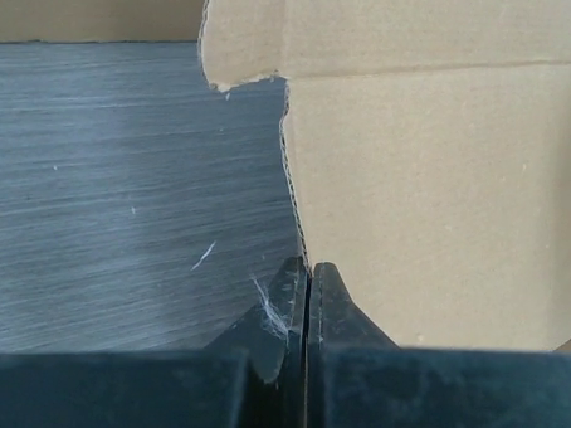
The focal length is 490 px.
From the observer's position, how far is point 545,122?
0.884 ft

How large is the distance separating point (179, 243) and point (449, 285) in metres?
0.183

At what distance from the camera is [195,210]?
13.71 inches

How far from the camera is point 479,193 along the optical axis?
9.66 inches

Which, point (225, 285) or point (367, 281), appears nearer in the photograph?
point (367, 281)

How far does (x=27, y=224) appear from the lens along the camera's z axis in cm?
31.2

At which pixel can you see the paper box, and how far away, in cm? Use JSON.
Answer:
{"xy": [448, 197], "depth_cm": 23.2}

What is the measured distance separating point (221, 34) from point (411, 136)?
101 millimetres

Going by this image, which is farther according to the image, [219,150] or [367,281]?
[219,150]

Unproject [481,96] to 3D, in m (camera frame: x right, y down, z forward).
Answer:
(0.095, -0.057, 0.234)

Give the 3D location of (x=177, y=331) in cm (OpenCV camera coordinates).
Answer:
(-7.0, 7.7, 32.6)

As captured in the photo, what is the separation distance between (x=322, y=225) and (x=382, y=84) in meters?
0.062

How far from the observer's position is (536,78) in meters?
0.257

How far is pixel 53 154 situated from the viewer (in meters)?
0.327

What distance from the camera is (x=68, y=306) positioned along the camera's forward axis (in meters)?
0.309

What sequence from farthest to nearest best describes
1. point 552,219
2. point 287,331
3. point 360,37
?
point 552,219 > point 360,37 > point 287,331

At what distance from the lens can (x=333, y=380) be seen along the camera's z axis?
0.040m

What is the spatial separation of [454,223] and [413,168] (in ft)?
0.140
